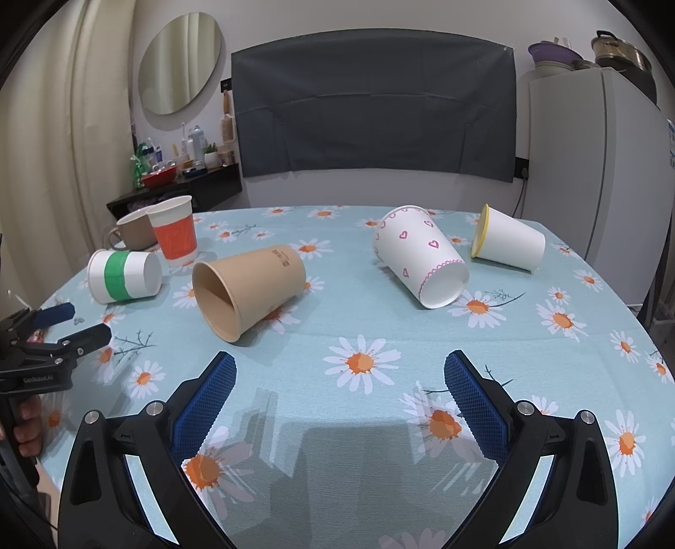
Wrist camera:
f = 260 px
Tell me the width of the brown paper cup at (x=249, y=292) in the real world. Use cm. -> Approximately 6cm.
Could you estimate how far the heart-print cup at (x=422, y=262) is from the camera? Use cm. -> Close to 21cm.
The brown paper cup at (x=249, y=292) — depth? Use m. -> Looks like 0.19m.
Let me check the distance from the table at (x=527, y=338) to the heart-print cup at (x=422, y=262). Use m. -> Just about 0.12m.
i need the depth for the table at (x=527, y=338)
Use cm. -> The table at (x=527, y=338) sits about 19cm away.
